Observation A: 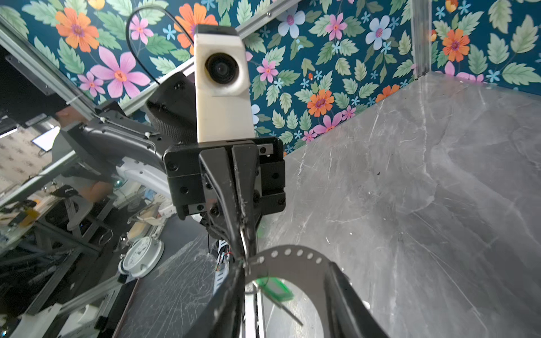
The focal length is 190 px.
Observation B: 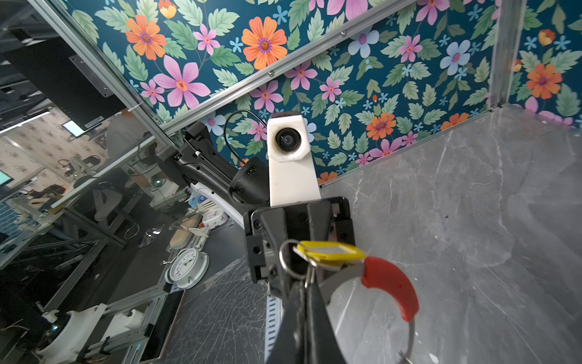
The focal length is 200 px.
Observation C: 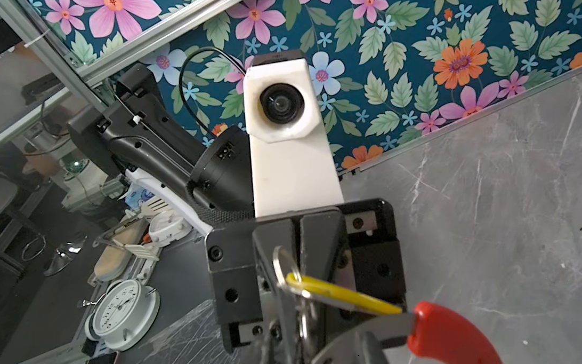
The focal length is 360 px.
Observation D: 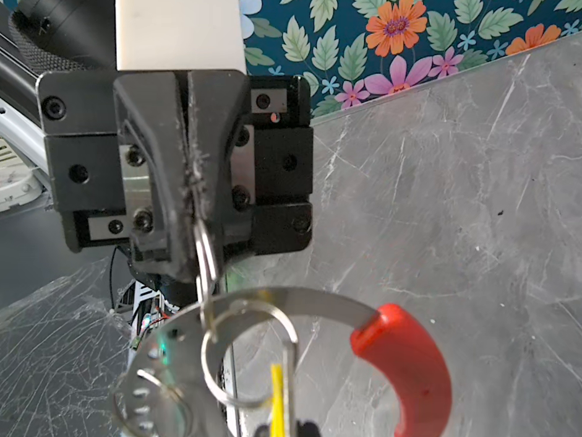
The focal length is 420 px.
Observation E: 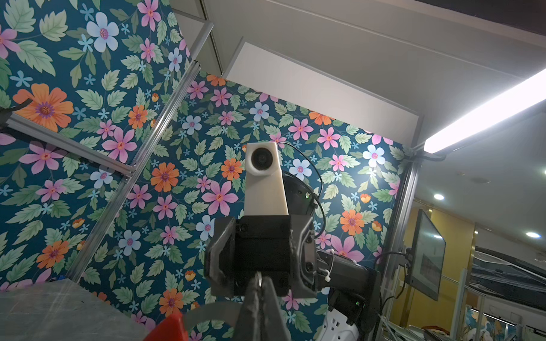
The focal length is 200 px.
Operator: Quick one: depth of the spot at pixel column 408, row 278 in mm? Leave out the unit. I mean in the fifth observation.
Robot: 570
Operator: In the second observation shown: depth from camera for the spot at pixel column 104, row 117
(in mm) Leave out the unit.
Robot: 639
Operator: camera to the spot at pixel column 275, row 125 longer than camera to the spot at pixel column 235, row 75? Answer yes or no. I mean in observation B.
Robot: No.
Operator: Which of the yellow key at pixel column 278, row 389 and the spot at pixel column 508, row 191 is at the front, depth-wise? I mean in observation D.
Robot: yellow key at pixel column 278, row 389
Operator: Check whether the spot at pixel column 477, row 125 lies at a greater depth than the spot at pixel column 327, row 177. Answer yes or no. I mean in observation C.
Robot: Yes.
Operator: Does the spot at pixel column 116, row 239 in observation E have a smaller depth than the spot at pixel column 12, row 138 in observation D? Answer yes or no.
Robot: No.
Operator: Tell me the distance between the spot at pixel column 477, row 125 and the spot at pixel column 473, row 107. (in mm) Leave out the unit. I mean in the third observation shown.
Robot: 103
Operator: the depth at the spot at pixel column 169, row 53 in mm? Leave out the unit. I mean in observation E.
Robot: 775
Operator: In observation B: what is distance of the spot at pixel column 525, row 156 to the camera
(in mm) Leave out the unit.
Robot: 502
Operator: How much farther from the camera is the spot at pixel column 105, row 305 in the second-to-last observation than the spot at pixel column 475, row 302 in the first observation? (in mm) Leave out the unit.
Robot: 293
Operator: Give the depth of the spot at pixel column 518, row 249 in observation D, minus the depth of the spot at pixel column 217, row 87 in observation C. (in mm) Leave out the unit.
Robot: -225
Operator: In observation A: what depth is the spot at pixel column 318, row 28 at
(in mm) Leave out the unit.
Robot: 594
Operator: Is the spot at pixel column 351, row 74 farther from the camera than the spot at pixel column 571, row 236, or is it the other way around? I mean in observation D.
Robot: spot at pixel column 351, row 74
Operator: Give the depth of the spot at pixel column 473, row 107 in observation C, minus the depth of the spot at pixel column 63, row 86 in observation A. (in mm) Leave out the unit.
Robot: 206
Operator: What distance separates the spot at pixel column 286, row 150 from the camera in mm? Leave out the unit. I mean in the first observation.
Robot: 795
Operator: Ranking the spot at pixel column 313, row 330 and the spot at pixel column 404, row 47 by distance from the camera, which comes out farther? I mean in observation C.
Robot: spot at pixel column 404, row 47
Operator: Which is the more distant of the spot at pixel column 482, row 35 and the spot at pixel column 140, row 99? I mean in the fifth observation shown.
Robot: spot at pixel column 482, row 35
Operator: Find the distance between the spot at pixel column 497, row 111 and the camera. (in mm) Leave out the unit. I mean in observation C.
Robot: 642
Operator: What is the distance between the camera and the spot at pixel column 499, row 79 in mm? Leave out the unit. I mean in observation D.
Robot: 661
